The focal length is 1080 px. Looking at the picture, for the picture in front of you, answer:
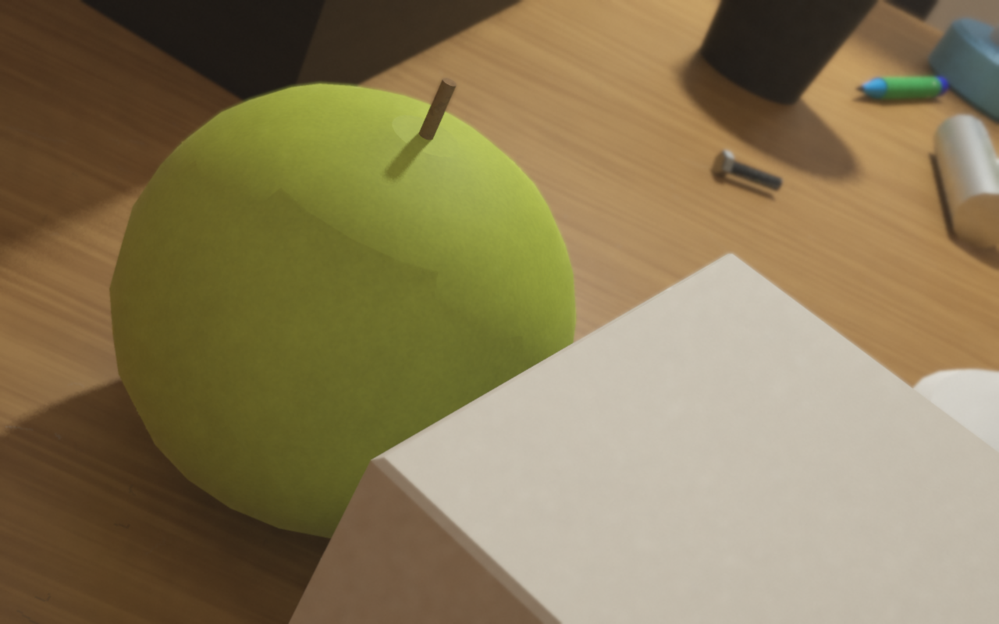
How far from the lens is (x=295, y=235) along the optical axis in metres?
0.157

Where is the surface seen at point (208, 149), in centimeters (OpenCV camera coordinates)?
(-4.6, -2.6, 17.0)

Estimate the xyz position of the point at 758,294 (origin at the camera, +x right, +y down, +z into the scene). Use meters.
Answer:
(0.040, -0.003, 0.168)

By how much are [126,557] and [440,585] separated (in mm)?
96

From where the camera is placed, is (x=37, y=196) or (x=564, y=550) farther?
(x=37, y=196)

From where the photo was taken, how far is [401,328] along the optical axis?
157 millimetres

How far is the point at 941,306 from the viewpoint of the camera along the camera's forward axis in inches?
16.44

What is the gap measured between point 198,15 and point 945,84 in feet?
1.706

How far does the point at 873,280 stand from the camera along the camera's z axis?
0.410m

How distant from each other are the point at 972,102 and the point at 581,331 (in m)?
0.519

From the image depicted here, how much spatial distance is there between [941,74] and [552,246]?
0.630m

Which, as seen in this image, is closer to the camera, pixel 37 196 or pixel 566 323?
pixel 566 323

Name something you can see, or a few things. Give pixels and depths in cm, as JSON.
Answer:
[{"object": "marker", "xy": [904, 87], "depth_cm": 62.8}]

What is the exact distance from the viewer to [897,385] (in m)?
0.164

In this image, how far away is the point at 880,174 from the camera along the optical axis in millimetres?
515

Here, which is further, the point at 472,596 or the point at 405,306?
the point at 405,306

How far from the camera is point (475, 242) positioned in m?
0.165

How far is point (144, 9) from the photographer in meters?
0.315
